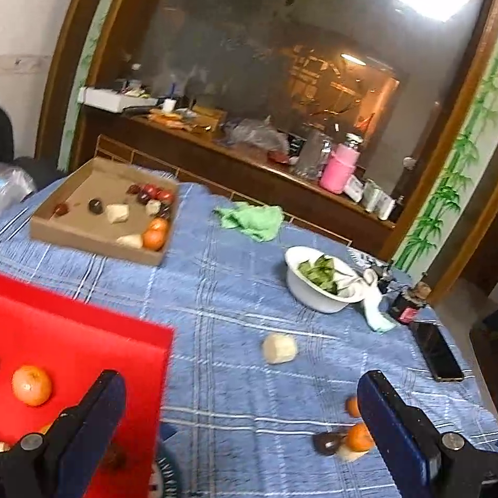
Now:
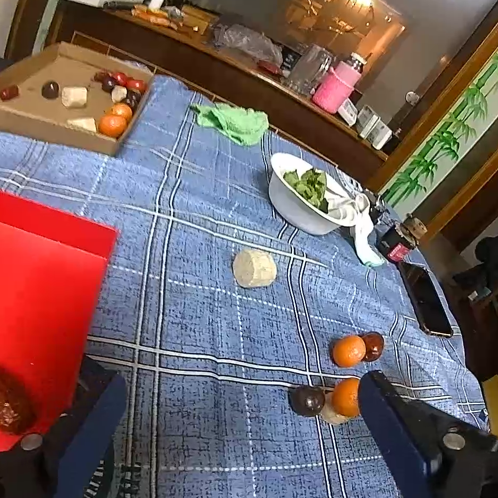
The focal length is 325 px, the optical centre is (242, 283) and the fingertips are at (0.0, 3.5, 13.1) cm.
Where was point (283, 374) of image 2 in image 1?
[307, 426]
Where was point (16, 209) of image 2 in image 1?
[88, 312]
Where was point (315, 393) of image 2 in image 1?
[333, 437]
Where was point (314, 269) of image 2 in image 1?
[330, 343]
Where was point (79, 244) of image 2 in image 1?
[143, 340]
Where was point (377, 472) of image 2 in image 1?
[391, 496]
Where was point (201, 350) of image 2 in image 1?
[242, 412]
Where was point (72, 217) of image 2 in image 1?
[135, 320]
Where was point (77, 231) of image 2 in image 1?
[141, 330]
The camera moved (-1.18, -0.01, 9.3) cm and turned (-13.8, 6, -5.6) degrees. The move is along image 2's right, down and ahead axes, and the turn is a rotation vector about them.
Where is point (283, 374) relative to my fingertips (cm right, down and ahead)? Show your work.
Same point in image 1: (307, 426)
Lens distortion: too large to triangulate
Depth by eye ≈ 27.2 cm
Right of the camera ≈ 3.6 cm
Down from the camera ≈ 7.9 cm
From the fingertips = (right, down, depth) − fingertips = (3.6, 7.9, 27.2) − (0.0, 3.5, 13.1) = (3.6, 4.4, 14.1) cm
If I closed now, would that point be between the fingertips? no
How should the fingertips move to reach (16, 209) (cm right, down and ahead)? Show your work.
Same point in image 1: (88, 312)
Lens distortion: too large to triangulate
Depth by eye ≈ 20.6 cm
Right of the camera ≈ -17.9 cm
Down from the camera ≈ -5.9 cm
From the fingertips = (right, down, depth) − fingertips = (-17.9, -5.9, 20.6) − (0.0, 3.5, 13.1) = (-17.9, -9.4, 7.5) cm
If I closed now, would that point be between the fingertips? no
